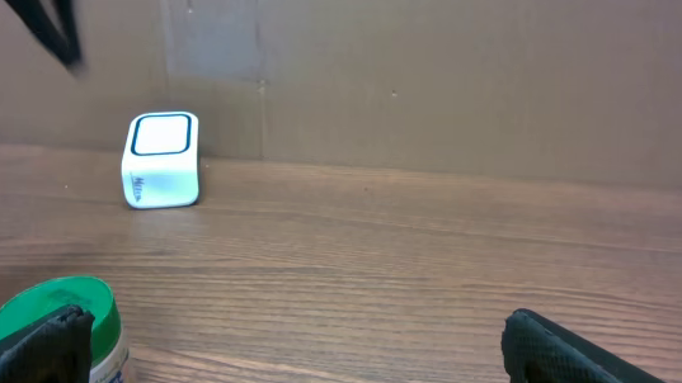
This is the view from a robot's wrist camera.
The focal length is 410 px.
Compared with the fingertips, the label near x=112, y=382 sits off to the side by 0.12 metres left.
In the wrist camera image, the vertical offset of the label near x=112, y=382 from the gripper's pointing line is 0.14 metres down.
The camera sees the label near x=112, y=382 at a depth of 0.25 metres.
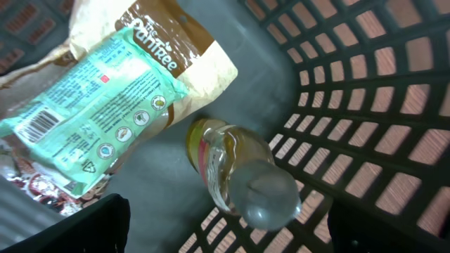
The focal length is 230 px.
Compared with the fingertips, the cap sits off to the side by 0.02 metres right.
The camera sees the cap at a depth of 0.10 metres.
